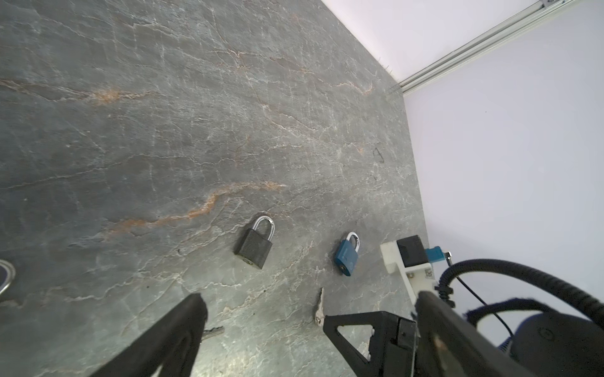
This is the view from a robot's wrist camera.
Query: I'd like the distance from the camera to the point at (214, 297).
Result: Its depth is about 19.5 centimeters.
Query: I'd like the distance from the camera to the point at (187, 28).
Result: Its depth is about 23.2 centimeters.
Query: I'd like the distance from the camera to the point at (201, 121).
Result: Its depth is about 22.0 centimeters.
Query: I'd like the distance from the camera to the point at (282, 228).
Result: Its depth is about 26.2 centimeters.
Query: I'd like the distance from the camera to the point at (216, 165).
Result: Its depth is about 22.2 centimeters.
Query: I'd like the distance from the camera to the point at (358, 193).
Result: Its depth is about 39.8 centimeters.
